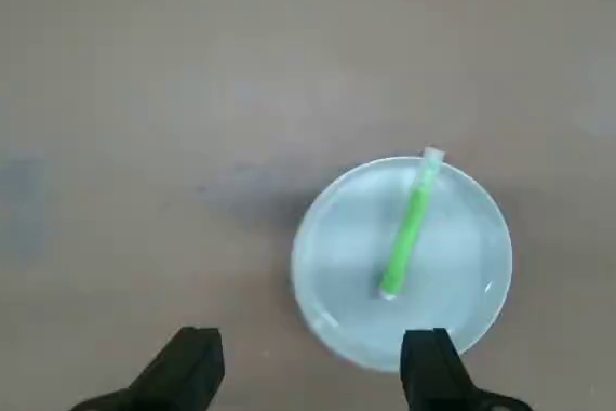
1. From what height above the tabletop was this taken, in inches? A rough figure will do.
14 inches
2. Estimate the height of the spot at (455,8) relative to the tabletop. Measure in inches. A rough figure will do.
0 inches
